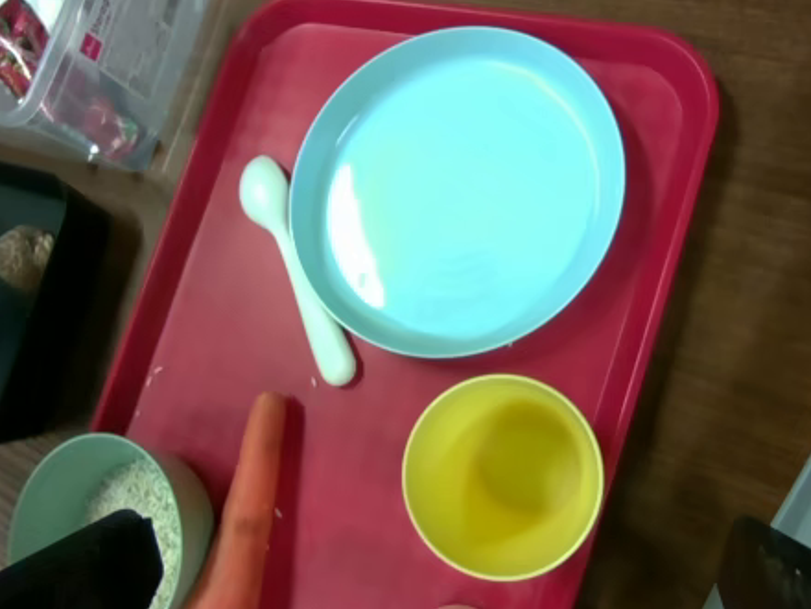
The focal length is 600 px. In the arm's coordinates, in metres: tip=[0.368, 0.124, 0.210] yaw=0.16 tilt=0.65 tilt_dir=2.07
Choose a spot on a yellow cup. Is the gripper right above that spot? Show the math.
Yellow cup: at (505, 475)
Spot straight below the gripper: (539, 470)
Offset right in the image ≈ -0.017 m
Offset up in the image ≈ -0.002 m
Image right, in the arm's axes = (cos(yaw), sin(yaw)) = (cos(0.16), sin(0.16)) = (0.987, 0.159)
Image up, in the arm's axes = (-sin(yaw), cos(yaw)) = (-0.159, 0.987)
Move = offset right × image right + offset up × image up = -0.017 × (0.987, 0.159) + (-0.002) × (-0.159, 0.987) = (-0.016, -0.005) m
New position = tip + move = (0.368, 0.124) + (-0.016, -0.005) = (0.352, 0.119) m
Distance to move = √((-0.016)² + (-0.005)²) = 0.017 m
Lined up (within 0.02 m)? 0.017 < 0.02, so yes
